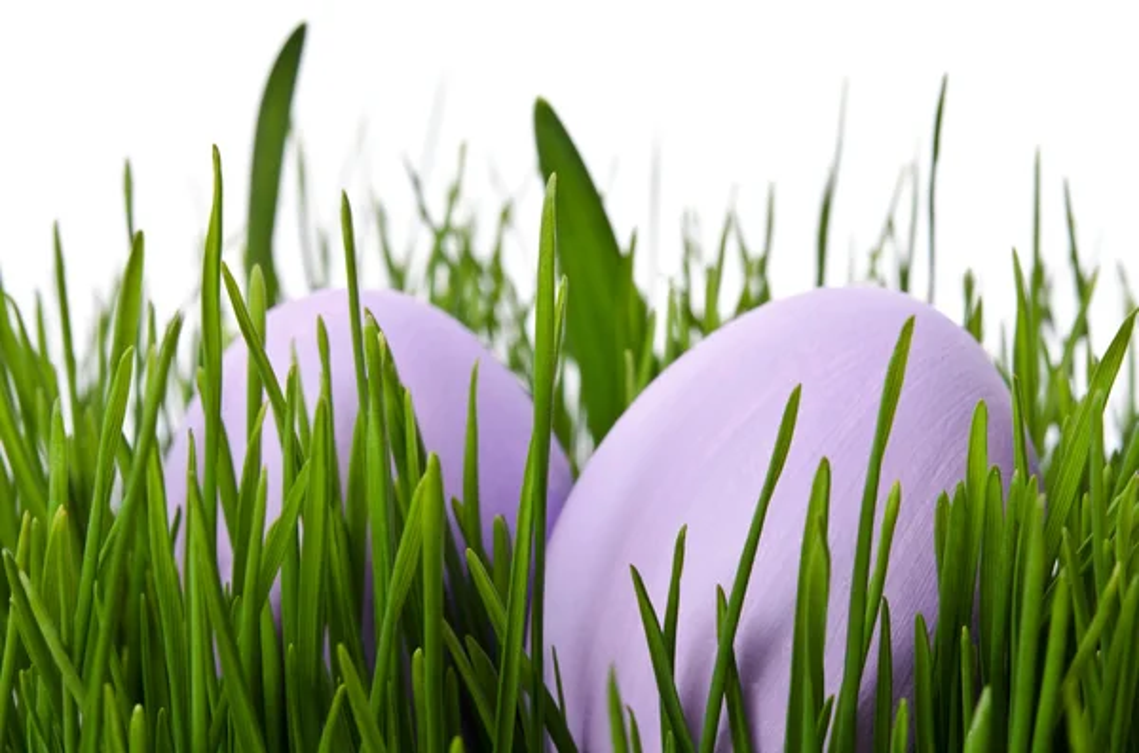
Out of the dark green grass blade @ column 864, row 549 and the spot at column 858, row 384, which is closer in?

dark green grass blade @ column 864, row 549

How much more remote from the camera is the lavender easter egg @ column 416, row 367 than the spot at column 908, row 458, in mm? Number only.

34

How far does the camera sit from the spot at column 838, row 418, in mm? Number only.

207

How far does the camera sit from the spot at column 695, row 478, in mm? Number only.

207

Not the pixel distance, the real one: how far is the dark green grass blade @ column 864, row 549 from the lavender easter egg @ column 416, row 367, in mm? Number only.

75

